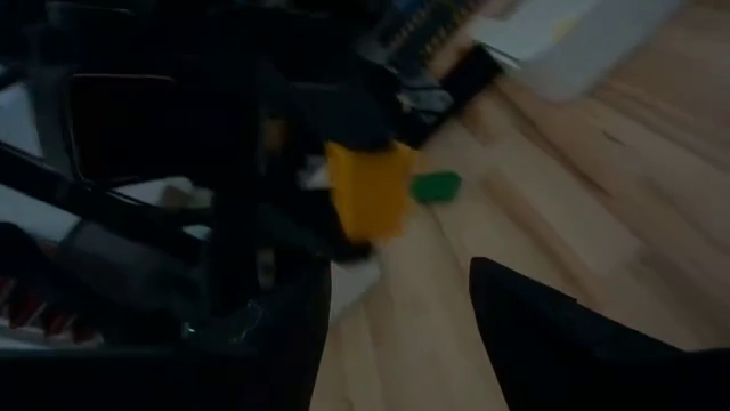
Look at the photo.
From this photo, how wide is the yellow block at (x=368, y=175)? -> Maybe 24mm.
How far from the camera would you say the green block at (x=435, y=187) is? -> Its depth is about 454mm.
